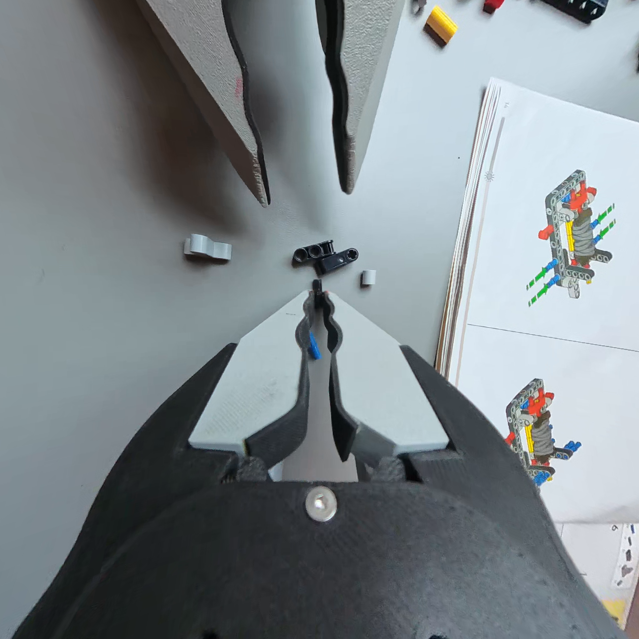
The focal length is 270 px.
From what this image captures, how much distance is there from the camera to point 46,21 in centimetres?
12.3

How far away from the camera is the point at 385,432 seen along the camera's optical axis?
6.7 centimetres

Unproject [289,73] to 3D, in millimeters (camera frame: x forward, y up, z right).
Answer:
(140, 128, -15)

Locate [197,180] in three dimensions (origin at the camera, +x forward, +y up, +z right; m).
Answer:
(0.139, 0.072, -0.063)

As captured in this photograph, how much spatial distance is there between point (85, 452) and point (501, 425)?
0.244 metres

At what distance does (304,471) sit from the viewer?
0.165 meters

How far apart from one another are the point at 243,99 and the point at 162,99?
0.263 ft

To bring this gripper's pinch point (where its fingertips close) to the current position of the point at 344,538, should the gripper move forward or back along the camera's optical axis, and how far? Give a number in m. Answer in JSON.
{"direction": "back", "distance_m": 0.107}

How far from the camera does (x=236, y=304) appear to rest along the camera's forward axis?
0.149 meters

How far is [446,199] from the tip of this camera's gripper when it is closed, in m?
0.095

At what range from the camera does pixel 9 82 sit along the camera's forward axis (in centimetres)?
12.4

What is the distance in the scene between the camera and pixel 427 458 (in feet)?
0.202

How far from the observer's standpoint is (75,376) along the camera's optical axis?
14.1 centimetres

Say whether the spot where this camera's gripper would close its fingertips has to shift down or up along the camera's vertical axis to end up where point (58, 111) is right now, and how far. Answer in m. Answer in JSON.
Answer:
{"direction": "up", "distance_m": 0.085}

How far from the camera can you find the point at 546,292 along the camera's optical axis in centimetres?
17.0

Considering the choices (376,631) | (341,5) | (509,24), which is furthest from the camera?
(509,24)

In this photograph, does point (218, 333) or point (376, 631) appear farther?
point (218, 333)

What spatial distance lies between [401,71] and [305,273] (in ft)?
0.399

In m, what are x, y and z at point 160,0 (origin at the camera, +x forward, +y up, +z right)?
(0.070, 0.084, -0.042)

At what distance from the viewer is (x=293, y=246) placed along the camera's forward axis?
0.149 metres

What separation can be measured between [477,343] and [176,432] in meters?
0.166

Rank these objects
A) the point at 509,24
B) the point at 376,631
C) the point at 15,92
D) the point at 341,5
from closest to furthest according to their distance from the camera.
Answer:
the point at 376,631
the point at 341,5
the point at 15,92
the point at 509,24

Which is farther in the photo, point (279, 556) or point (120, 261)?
point (120, 261)

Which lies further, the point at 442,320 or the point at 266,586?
the point at 442,320

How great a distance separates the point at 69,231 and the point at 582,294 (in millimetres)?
300

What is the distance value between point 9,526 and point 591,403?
355 millimetres

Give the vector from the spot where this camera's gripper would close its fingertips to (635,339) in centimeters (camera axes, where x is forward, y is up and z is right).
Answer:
(2.9, -2.8, 21.4)
